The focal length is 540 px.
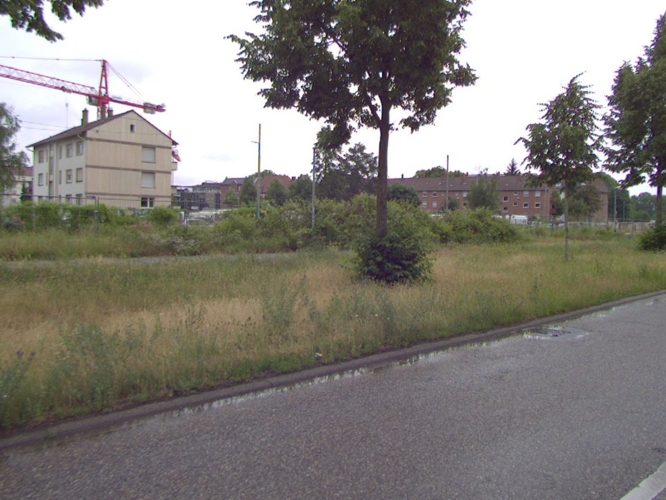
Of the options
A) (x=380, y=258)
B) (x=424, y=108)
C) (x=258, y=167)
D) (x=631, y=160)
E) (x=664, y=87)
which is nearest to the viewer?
(x=380, y=258)

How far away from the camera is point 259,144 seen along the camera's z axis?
44.4m

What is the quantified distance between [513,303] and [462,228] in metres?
23.5

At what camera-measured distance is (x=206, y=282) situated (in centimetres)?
1157

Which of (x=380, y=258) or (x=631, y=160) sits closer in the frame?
(x=380, y=258)

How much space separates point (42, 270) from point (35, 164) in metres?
64.6

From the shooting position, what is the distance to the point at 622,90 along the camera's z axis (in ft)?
85.0

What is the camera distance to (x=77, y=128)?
59917mm

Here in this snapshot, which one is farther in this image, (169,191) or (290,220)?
(169,191)

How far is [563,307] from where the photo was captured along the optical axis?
32.2ft

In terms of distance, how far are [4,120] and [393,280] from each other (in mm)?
52998

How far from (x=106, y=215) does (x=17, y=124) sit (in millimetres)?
24412

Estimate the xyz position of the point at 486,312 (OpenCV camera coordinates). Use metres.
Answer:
(2.34, 0.92, 8.51)

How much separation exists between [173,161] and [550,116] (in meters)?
50.4

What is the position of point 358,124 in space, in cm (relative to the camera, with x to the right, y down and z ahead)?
(64, -311, 1387)

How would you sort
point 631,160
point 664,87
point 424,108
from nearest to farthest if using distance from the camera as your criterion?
point 424,108
point 664,87
point 631,160

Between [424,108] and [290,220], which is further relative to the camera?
[290,220]

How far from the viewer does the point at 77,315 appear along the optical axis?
8.77m

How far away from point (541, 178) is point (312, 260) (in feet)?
34.6

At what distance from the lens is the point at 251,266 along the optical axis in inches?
542

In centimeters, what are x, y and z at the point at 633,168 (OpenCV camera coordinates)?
(1544, -404, 2860)

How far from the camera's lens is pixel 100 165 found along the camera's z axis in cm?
5622

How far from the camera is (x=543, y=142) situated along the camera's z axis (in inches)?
782
